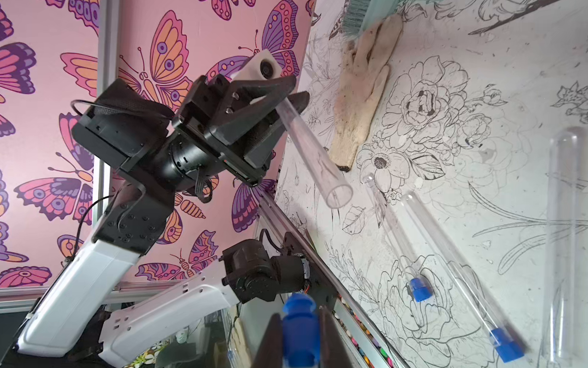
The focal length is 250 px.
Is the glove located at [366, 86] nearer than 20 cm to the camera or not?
no
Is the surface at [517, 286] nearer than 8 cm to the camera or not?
no
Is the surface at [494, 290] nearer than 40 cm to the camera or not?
yes
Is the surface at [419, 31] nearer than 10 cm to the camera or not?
no
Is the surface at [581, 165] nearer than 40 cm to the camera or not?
yes
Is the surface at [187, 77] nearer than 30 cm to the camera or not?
no
